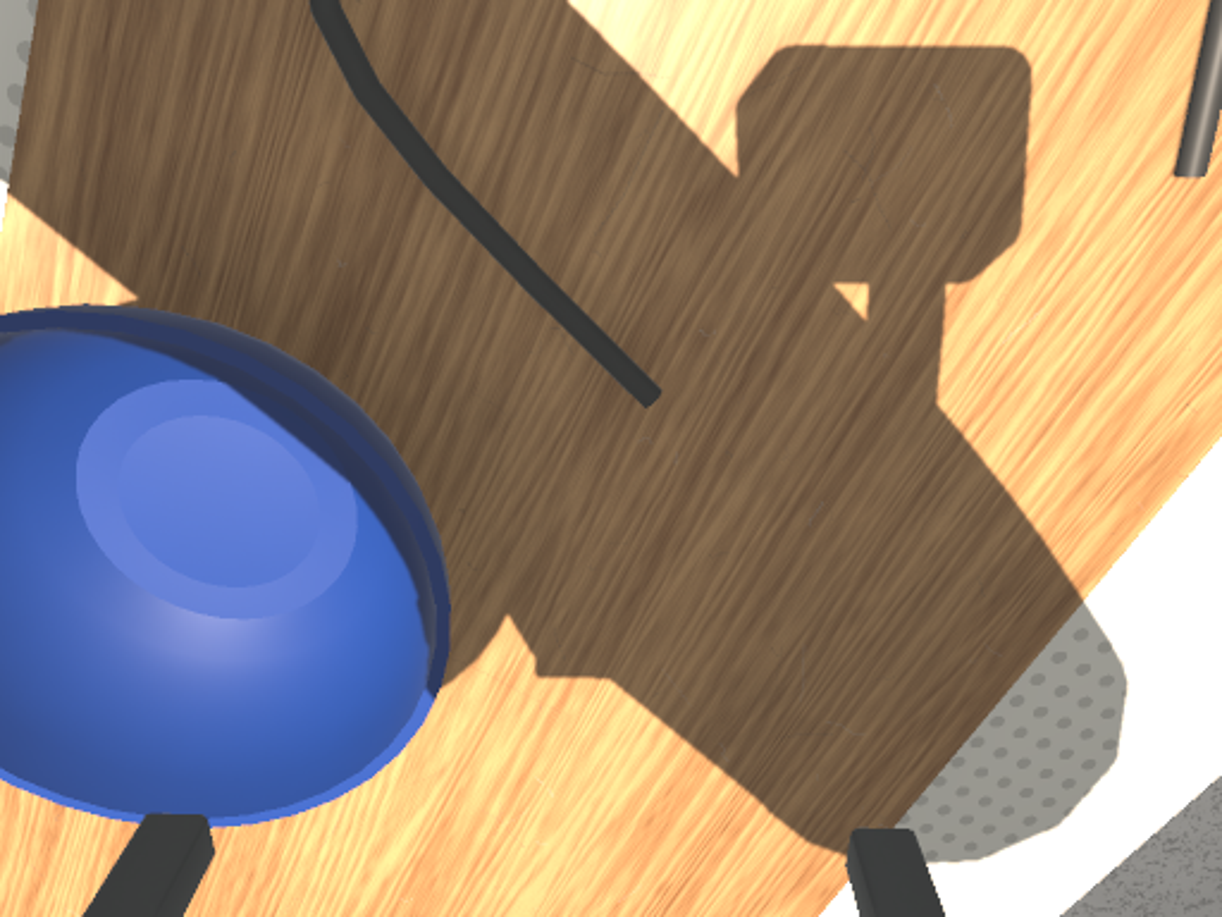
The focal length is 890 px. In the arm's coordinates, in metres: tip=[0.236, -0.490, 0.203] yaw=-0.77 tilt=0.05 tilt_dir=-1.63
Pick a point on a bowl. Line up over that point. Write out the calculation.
Bowl: pixel (201, 574)
Spot straight below the gripper: (557, 468)
Offset right in the picture: about -0.087 m
Offset up in the picture: about -0.028 m
Picture right, in the arm's axes = (cos(yaw), sin(yaw)) = (cos(-0.77), sin(-0.77)) = (0.718, -0.696)
Picture up, in the arm's axes = (-sin(yaw), cos(yaw)) = (0.696, 0.718)
Move = offset right * picture right + offset up * picture up = -0.087 * (0.718, -0.696) + (-0.028) * (0.696, 0.718) = (-0.082, 0.040) m
New position = tip + move = (0.236, -0.490) + (-0.082, 0.040) = (0.154, -0.450) m
Length of the move = sqrt((-0.082)^2 + 0.040^2) = 0.091 m
Lined up already (within 0.02 m)? 0.091 >= 0.02, so no
